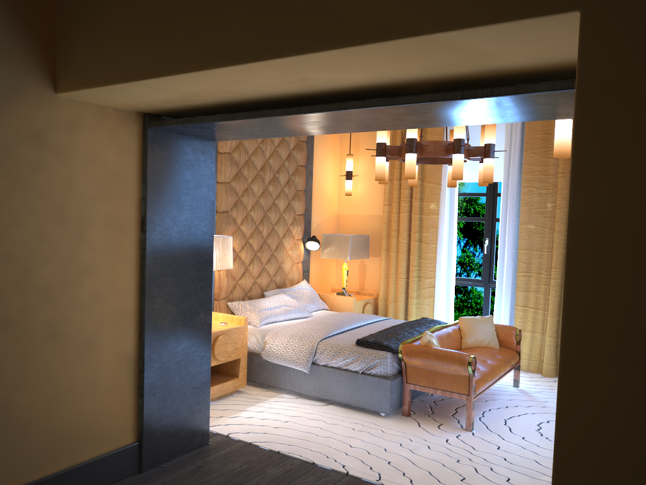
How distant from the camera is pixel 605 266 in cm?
153

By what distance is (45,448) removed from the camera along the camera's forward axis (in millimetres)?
2954

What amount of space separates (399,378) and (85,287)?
2607mm

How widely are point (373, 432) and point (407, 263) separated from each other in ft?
9.81

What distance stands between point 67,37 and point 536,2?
228 centimetres

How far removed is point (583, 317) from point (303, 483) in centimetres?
236

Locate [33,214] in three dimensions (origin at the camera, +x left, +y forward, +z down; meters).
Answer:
(1.46, 2.82, -0.20)

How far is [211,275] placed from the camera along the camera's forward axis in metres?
3.86

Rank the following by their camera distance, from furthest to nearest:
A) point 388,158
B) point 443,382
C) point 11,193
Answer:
point 388,158, point 443,382, point 11,193

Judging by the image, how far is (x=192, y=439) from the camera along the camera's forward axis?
3.81 m

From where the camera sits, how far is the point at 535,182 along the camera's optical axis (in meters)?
6.04

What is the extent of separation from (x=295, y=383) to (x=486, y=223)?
10.5 ft

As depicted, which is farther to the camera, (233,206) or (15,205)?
(233,206)

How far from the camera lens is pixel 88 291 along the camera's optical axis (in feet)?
10.2

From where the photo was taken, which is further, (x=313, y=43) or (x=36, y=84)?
(x=36, y=84)

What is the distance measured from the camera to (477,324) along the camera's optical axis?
5.52 meters

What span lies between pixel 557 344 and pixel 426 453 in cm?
280

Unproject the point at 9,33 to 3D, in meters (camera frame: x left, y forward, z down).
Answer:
(1.50, 2.67, -1.05)

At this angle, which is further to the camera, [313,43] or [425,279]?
[425,279]

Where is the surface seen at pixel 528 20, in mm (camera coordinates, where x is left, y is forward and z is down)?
(-601, 1631, -681)

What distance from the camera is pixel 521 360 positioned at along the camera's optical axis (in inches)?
245

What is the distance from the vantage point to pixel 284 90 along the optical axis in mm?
2626

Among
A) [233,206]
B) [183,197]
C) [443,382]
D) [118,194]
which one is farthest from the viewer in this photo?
[233,206]
